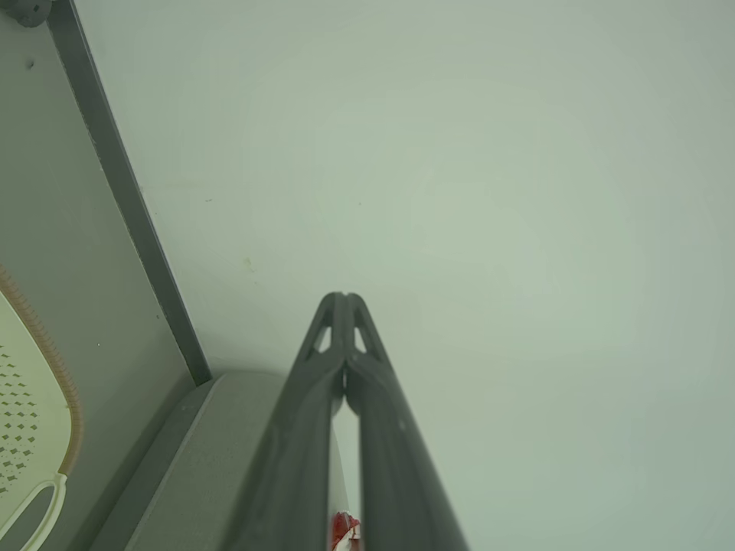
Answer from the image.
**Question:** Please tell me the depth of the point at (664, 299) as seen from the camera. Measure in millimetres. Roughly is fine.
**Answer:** 646mm

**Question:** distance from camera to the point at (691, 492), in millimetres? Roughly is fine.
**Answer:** 898mm

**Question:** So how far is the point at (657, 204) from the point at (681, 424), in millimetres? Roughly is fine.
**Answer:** 525mm

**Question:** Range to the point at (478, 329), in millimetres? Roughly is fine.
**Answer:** 715mm

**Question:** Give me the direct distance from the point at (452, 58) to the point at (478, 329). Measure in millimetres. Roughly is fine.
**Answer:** 454mm

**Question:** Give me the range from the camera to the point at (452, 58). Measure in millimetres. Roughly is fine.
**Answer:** 511mm

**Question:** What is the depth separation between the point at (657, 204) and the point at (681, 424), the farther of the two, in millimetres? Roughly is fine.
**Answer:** 212mm

